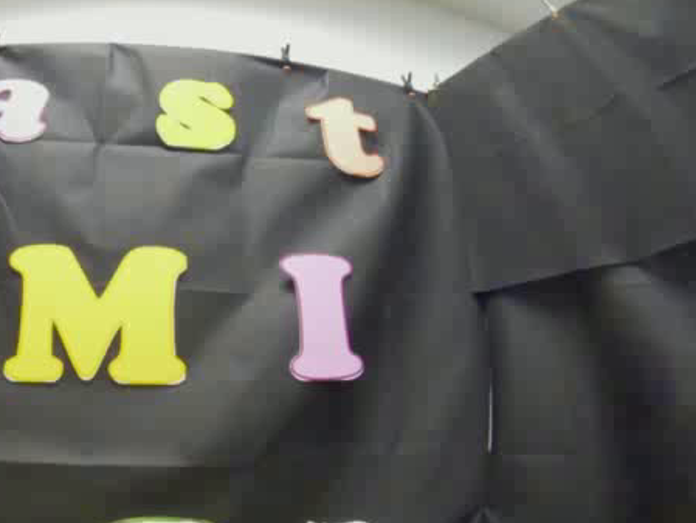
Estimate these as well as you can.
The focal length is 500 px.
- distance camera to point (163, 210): 1009 mm.
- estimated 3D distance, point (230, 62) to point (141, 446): 1126 mm.
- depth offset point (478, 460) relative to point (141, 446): 275 mm.
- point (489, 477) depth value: 1055 mm.
